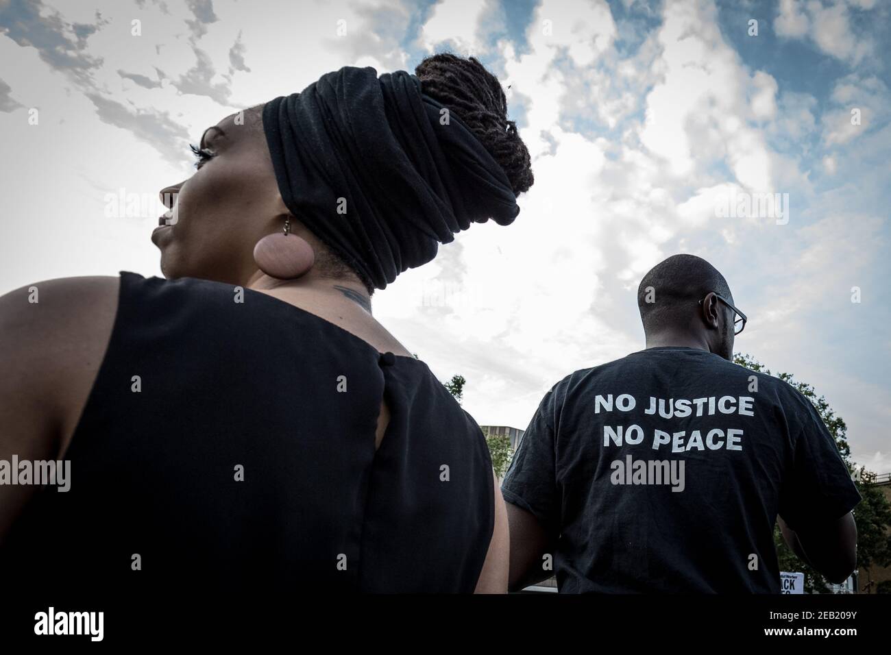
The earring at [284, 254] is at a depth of 79.1 cm.
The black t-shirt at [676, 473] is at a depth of 126.0 cm.
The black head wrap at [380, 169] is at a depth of 84.4 cm.
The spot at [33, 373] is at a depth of 60.9 cm.
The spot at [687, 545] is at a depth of 121.7 cm.
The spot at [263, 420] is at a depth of 65.6 cm.
